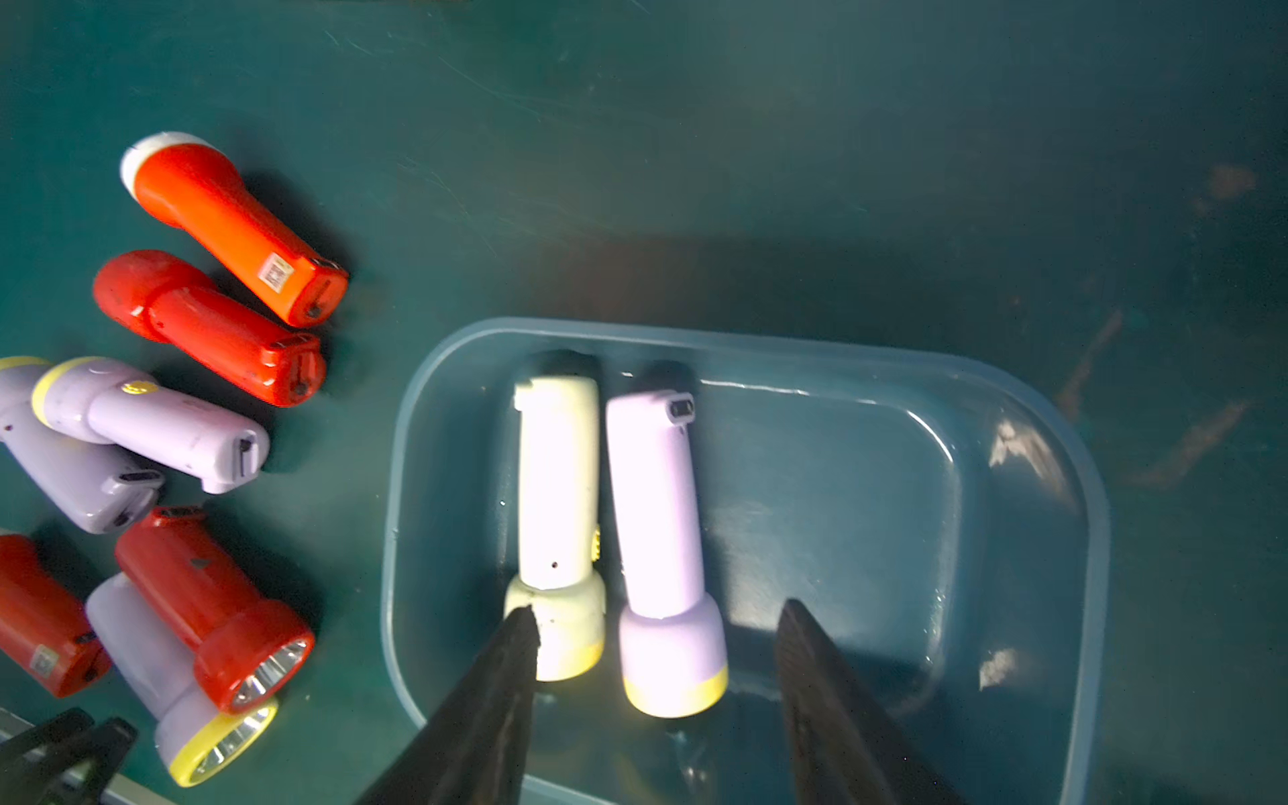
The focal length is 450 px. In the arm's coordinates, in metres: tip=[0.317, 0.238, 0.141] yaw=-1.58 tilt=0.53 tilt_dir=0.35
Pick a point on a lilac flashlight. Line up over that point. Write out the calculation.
Lilac flashlight: pixel (655, 501)
Spot straight below the gripper: (692, 519)
Offset right in the picture ≈ -0.015 m
Offset up in the picture ≈ 0.009 m
Picture right, in the arm's axes = (cos(yaw), sin(yaw)) = (cos(-1.58), sin(-1.58)) = (-0.009, -1.000)
Picture up, in the arm's axes = (-sin(yaw), cos(yaw)) = (1.000, -0.009)
Move = offset right · picture right + offset up · picture up = -0.015 · (-0.009, -1.000) + 0.009 · (1.000, -0.009) = (0.009, 0.015) m
New position = tip + move = (0.317, 0.238) + (0.009, 0.015) = (0.326, 0.253) m
Length of the move = √(0.009² + 0.015²) = 0.017 m
Lined up to begin with (within 0.02 m)? 0.017 < 0.02, so yes
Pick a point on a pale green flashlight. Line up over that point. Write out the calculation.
Pale green flashlight: pixel (561, 488)
Spot straight below the gripper: (692, 519)
Offset right in the picture ≈ -0.057 m
Offset up in the picture ≈ 0.011 m
Picture right, in the arm's axes = (cos(yaw), sin(yaw)) = (cos(-1.58), sin(-1.58)) = (-0.009, -1.000)
Picture up, in the arm's axes = (-sin(yaw), cos(yaw)) = (1.000, -0.009)
Move = offset right · picture right + offset up · picture up = -0.057 · (-0.009, -1.000) + 0.011 · (1.000, -0.009) = (0.012, 0.057) m
New position = tip + move = (0.317, 0.238) + (0.012, 0.057) = (0.329, 0.295) m
Length of the move = √(0.012² + 0.057²) = 0.058 m
Lined up to begin with (within 0.02 m)? 0.058 ≥ 0.02, so no
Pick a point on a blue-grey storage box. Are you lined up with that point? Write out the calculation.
Blue-grey storage box: pixel (1088, 488)
Spot straight below the gripper: (692, 519)
Offset right in the picture ≈ 0.121 m
Offset up in the picture ≈ 0.024 m
Picture right, in the arm's axes = (cos(yaw), sin(yaw)) = (cos(-1.58), sin(-1.58)) = (-0.009, -1.000)
Picture up, in the arm's axes = (-sin(yaw), cos(yaw)) = (1.000, -0.009)
Move = offset right · picture right + offset up · picture up = 0.121 · (-0.009, -1.000) + 0.024 · (1.000, -0.009) = (0.023, -0.121) m
New position = tip + move = (0.317, 0.238) + (0.023, -0.121) = (0.340, 0.117) m
Length of the move = √(0.023² + (-0.121)²) = 0.123 m
Lined up (within 0.02 m)? 0.123 ≥ 0.02, so no
